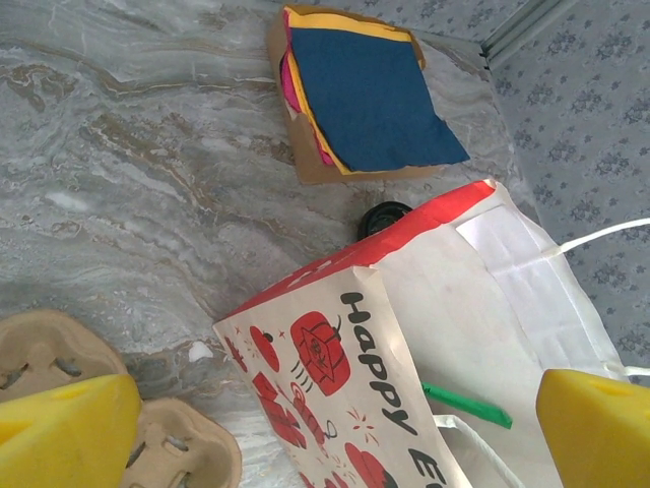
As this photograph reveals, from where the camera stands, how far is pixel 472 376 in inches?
12.47

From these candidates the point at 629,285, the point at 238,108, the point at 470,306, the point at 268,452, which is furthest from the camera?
the point at 629,285

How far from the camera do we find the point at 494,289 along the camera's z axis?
0.889ft

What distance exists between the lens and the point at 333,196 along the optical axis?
1.613 feet

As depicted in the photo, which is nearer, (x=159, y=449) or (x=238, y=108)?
(x=159, y=449)

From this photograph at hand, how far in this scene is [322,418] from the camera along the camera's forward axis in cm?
25.2

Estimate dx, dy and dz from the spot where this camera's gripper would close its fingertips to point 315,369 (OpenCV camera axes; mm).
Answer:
(-10, 37, 138)

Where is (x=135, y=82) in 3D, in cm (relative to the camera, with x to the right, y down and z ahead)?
(-20.4, -17.0, 41.4)

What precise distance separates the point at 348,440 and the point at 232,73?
0.420 metres

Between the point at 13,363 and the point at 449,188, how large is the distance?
53.8 centimetres

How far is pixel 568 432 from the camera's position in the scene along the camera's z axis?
82mm

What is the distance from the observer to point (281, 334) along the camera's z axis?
0.256 metres

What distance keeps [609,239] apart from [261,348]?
644 mm

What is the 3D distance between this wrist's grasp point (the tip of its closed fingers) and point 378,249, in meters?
0.089

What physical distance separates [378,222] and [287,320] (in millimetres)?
266

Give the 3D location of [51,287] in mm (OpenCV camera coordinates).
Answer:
(-234, 36, 331)

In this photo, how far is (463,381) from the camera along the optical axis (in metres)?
0.326

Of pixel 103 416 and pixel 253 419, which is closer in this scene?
pixel 103 416

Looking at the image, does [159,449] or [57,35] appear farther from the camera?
[57,35]

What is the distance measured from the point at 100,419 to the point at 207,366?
1.011ft

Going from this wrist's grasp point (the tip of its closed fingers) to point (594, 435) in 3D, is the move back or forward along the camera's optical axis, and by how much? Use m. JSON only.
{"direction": "back", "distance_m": 0.018}

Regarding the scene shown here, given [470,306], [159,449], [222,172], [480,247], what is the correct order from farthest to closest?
[222,172], [159,449], [470,306], [480,247]

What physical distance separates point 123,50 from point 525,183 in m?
0.628

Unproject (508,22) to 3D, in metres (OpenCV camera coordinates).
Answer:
(0.331, -0.411, 0.732)

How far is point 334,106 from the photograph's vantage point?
46.2 centimetres

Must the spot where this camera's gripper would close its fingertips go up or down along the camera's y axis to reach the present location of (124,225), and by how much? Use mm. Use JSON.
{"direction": "up", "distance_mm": 53}

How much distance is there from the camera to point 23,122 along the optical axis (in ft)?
1.166
